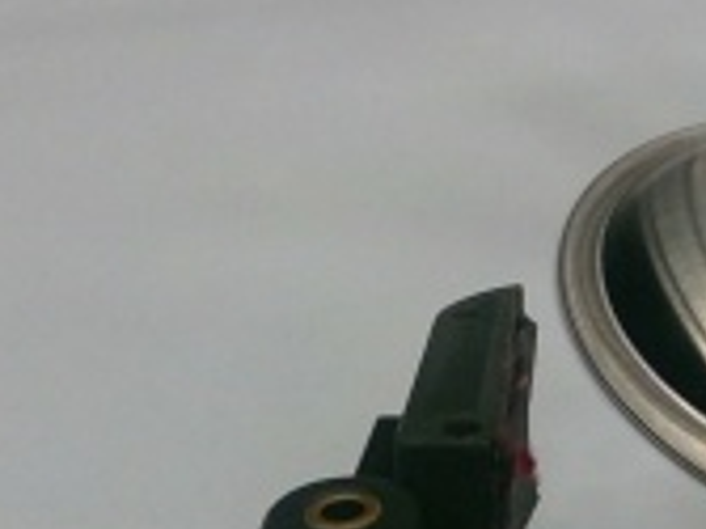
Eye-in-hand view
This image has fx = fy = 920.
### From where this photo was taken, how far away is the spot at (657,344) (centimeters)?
17.1 centimetres

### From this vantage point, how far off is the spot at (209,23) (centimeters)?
30.2 centimetres

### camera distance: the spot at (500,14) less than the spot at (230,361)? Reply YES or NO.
NO

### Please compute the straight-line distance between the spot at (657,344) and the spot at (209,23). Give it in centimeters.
18.8 centimetres

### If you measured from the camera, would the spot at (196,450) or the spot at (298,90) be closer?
the spot at (196,450)

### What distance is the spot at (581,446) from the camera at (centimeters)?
15.9 centimetres

